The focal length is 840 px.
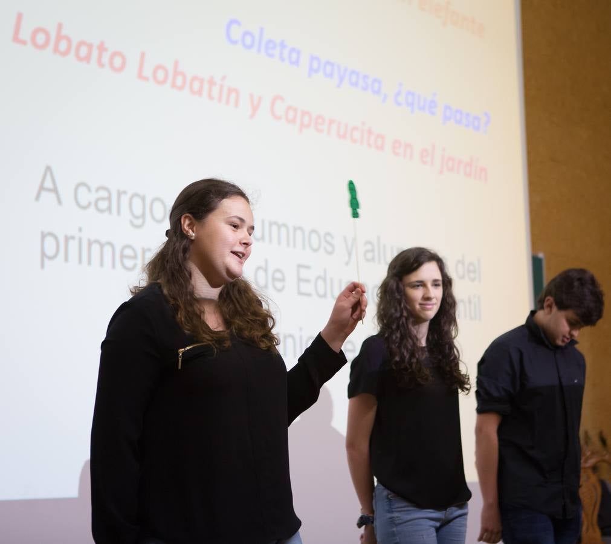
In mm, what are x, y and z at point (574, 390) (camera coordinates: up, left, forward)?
(-386, -874, 2727)

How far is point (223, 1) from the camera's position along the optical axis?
3309mm

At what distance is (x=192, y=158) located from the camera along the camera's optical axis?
3062mm

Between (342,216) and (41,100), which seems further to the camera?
(342,216)

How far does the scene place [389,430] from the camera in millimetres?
2451

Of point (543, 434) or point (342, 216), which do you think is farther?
point (342, 216)

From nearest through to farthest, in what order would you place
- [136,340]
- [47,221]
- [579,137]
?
[136,340]
[47,221]
[579,137]

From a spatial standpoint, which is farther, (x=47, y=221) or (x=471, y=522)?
(x=471, y=522)

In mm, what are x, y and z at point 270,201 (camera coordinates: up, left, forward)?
(279, 139, 3328)

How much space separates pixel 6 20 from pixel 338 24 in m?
1.66

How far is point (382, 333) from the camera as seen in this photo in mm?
2580

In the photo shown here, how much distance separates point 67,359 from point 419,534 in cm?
117

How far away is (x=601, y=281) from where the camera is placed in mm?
6023

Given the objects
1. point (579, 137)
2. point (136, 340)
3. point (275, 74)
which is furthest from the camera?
point (579, 137)

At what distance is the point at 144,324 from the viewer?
1.56 meters

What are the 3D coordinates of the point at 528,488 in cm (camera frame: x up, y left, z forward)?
(-67, -68, 258)

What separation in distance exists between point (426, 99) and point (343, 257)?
1.11 metres

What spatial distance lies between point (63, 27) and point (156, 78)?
0.39m

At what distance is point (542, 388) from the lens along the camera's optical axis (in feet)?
8.75

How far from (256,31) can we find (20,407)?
5.92 feet

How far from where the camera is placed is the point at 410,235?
3.96 metres

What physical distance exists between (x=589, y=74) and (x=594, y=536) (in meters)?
3.37

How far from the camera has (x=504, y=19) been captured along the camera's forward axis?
4785 mm
